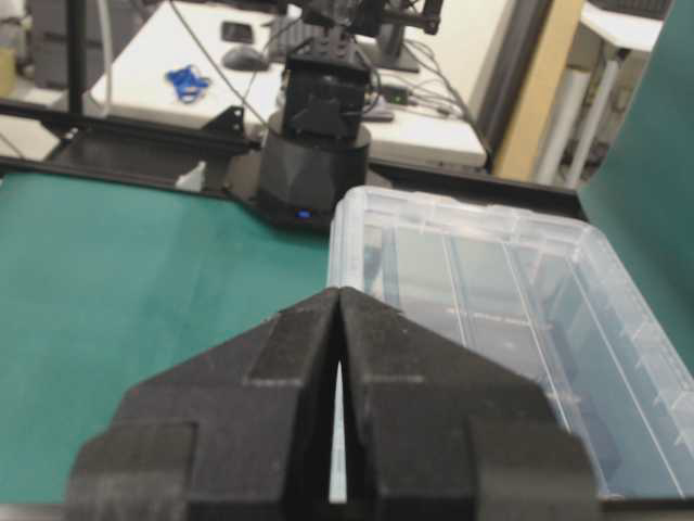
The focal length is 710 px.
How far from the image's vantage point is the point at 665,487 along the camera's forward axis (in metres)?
0.368

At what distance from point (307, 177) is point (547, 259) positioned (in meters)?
0.371

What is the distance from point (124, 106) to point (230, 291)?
2.105 ft

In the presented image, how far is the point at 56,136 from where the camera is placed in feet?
3.189

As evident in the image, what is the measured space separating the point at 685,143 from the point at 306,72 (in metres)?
0.405

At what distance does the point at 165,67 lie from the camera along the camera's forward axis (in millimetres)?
1399

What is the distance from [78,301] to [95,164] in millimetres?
315

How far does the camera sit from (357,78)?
30.76 inches

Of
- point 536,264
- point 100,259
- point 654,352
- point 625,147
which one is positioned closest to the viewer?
point 654,352

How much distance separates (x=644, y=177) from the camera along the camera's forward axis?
82.8 cm

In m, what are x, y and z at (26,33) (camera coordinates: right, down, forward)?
(-1.252, -0.939, 2.788)

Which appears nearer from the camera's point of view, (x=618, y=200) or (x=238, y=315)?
(x=238, y=315)

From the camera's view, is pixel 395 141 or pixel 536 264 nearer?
pixel 536 264

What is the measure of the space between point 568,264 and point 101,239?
475 mm

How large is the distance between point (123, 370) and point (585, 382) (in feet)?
1.156

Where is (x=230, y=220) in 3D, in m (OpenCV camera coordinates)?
(-0.130, -0.057, 0.816)

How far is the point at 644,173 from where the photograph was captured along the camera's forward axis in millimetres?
829

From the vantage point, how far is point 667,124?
2.518 ft

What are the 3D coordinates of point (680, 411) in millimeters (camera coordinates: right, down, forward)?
(178, 75, 371)

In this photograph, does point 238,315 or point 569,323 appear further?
point 238,315

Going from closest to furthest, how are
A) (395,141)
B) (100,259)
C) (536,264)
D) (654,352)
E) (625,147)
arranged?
(654,352) < (536,264) < (100,259) < (625,147) < (395,141)

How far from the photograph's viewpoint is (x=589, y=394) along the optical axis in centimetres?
46.3

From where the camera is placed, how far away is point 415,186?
1.036 meters
